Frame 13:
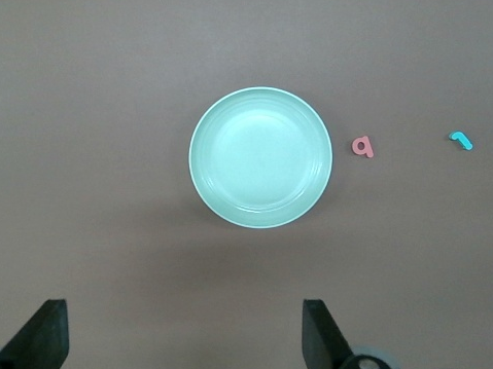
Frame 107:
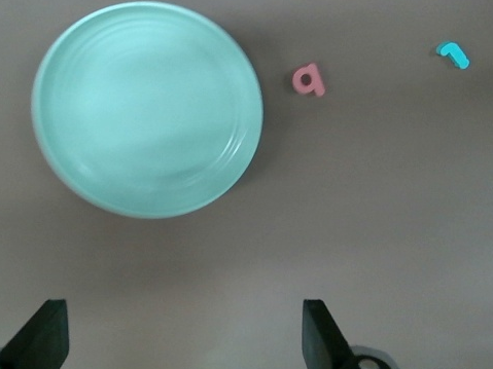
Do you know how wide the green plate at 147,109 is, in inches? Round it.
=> I'd put it at 8 inches.
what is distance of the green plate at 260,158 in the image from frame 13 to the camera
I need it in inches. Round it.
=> 22 inches or so.
